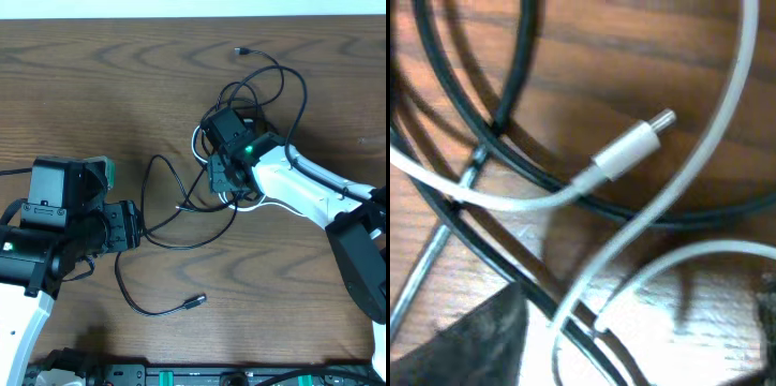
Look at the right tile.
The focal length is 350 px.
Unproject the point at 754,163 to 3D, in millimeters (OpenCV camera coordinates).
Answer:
(48, -8, 92)

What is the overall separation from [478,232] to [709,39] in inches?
3.51

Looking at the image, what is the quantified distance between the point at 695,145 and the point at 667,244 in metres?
0.030

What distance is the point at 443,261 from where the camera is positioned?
0.119m

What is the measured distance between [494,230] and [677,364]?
71 millimetres

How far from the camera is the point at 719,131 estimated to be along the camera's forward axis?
93 millimetres

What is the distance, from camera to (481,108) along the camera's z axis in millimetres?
109

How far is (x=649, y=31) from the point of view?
0.309 feet

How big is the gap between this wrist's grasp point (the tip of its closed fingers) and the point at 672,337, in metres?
0.020

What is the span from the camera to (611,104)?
9.9cm

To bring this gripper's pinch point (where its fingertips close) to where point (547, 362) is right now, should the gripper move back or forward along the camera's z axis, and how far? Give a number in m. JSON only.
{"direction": "forward", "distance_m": 0.022}

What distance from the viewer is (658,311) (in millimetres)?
105

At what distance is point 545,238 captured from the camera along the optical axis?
0.110m

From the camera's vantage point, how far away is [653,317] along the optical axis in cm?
10.5

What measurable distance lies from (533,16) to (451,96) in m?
0.032

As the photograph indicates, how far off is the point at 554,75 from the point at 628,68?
2.1cm

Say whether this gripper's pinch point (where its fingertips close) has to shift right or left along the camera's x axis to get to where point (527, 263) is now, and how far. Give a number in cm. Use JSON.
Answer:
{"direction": "left", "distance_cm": 3.1}

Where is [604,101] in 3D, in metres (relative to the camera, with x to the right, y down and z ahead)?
(0.006, -0.026, 0.100)

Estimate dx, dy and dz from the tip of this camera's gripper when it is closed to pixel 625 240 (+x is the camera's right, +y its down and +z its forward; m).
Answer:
(-0.002, -0.020, 0.010)

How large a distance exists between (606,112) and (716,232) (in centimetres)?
4.7

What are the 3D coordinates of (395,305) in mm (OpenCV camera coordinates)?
(-61, 37, 125)

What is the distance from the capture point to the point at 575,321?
112 millimetres
